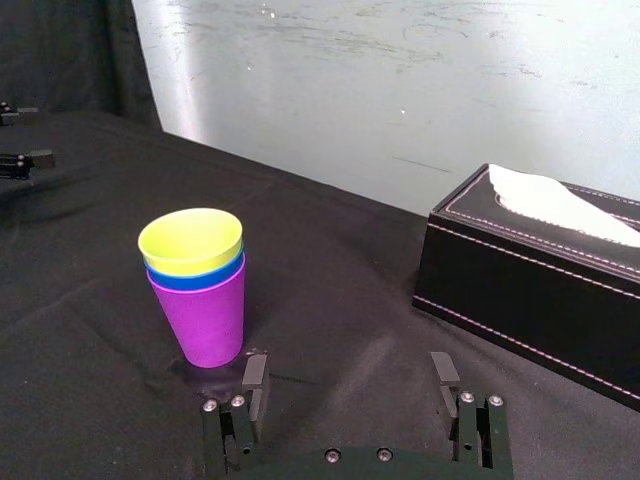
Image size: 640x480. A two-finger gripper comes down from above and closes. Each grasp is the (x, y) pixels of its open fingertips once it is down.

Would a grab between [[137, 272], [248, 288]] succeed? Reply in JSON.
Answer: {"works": true}

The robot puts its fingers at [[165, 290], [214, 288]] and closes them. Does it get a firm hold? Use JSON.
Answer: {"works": false, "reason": "too_narrow"}

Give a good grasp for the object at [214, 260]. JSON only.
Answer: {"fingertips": [[131, 283], [260, 256]]}

